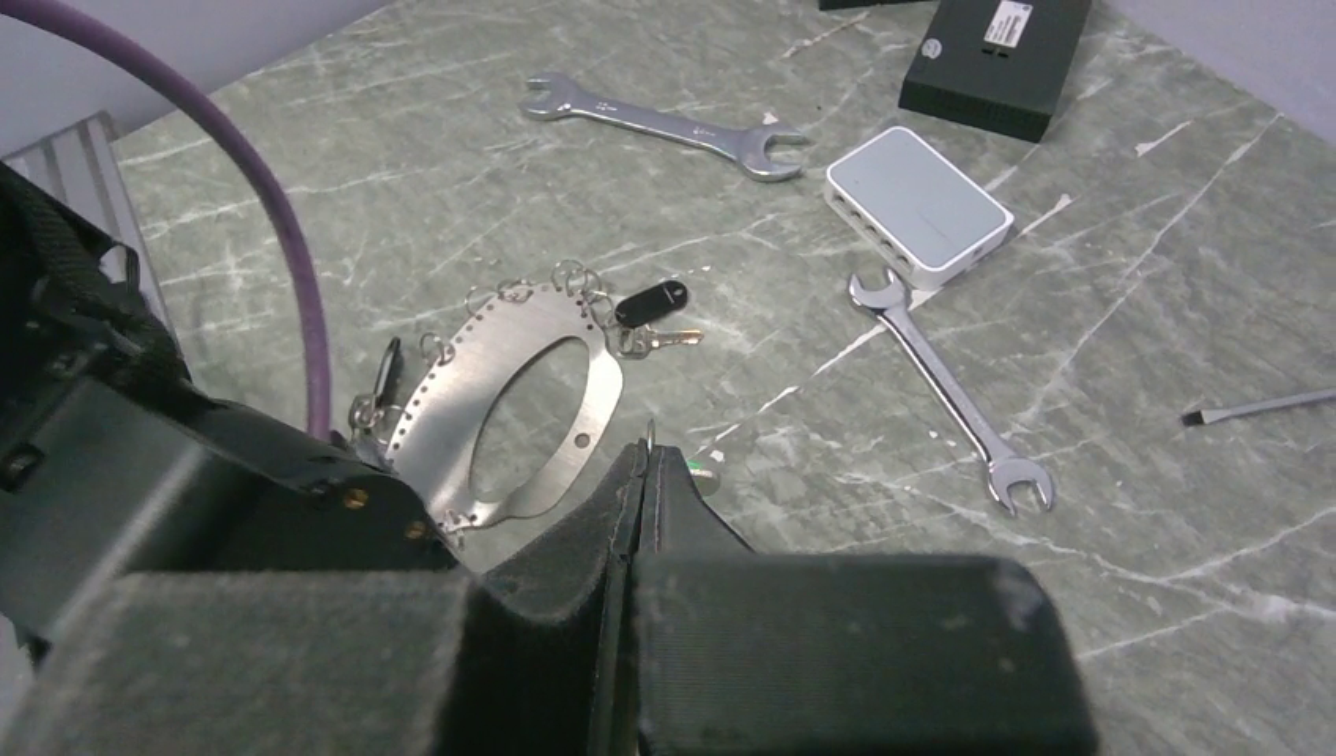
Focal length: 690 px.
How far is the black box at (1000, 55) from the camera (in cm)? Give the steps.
True size ≈ 9.9 cm
Endpoints: (926, 36), (1069, 73)
Size in pixels = √((1069 - 926)² + (73 - 36)²) = 148 px
Depth = focal length · true size / size in pixels = 690 · 9.9 / 148 = 46.2 cm
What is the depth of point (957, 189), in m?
0.43
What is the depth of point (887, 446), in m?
0.38
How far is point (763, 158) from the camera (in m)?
0.47
